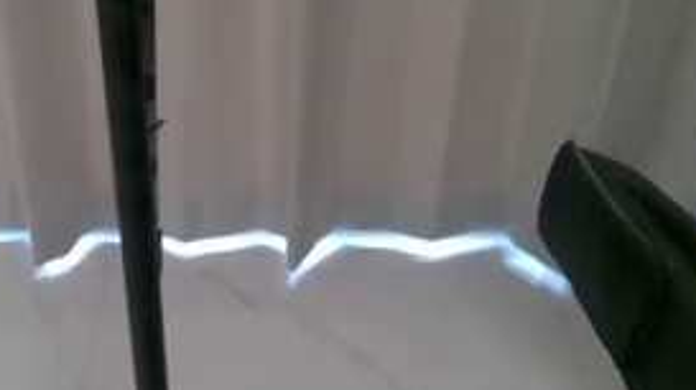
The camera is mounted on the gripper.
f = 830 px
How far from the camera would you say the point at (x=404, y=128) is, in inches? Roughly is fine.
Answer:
55
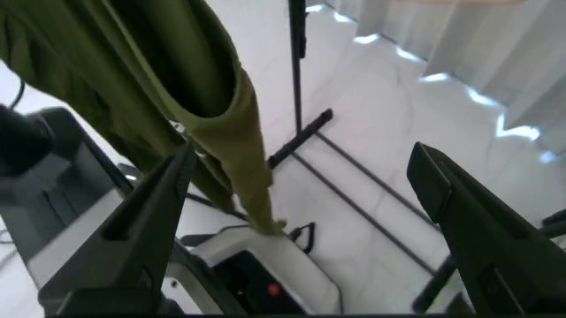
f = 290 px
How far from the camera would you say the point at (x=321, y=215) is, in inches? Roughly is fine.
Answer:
43
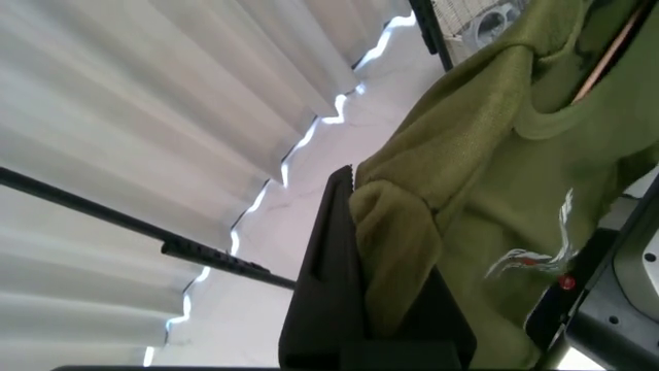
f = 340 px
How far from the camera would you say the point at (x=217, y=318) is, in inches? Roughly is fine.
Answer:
58
